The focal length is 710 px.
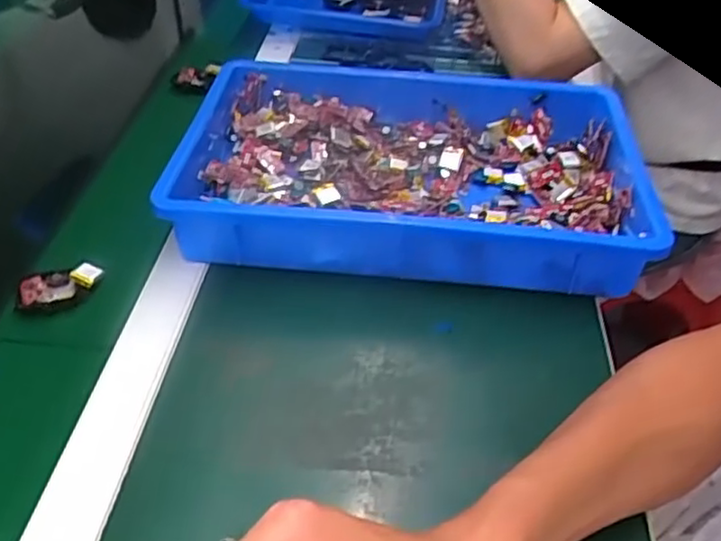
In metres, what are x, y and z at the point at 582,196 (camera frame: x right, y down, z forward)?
(0.191, -0.064, 0.610)

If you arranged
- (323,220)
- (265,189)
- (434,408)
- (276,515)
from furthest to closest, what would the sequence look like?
1. (265,189)
2. (323,220)
3. (434,408)
4. (276,515)

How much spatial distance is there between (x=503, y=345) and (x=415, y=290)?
79mm

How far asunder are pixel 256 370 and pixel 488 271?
186mm

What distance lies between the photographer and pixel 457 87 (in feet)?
2.22

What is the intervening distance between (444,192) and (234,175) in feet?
0.59

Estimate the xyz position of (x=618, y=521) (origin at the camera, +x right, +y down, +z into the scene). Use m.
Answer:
(0.136, 0.132, 0.373)

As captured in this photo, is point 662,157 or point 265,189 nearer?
point 265,189

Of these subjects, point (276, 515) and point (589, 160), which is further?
point (589, 160)

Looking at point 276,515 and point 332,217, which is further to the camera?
point 332,217

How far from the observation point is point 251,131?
65.0cm

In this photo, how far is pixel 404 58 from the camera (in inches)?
33.19

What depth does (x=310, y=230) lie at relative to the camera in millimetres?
509

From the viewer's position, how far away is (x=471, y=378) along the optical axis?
479mm

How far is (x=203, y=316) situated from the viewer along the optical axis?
0.50m

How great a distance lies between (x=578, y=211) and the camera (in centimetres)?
60.0

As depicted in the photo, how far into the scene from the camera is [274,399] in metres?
0.46

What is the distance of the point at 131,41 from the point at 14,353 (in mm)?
1556

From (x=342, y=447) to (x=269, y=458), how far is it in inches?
1.74

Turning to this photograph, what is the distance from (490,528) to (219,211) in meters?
0.29

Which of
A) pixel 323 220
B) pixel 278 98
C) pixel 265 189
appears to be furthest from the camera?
pixel 278 98

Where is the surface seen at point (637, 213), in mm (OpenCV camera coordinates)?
(214, -44, 549)

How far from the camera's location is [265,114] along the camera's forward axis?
2.181 ft
